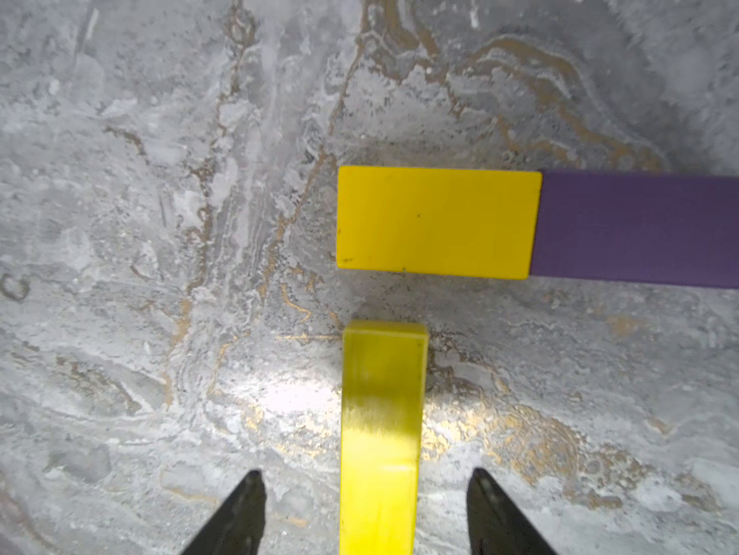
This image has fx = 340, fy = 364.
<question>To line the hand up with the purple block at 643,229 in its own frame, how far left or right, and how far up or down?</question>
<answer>right: 3.1 inches / up: 2.4 inches</answer>
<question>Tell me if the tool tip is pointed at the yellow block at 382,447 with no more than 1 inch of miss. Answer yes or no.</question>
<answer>yes</answer>
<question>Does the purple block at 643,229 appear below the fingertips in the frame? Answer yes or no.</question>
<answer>no</answer>
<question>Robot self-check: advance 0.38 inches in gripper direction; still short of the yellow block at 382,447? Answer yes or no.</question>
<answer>yes</answer>
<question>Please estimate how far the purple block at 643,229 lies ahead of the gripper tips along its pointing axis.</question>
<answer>1.4 inches</answer>
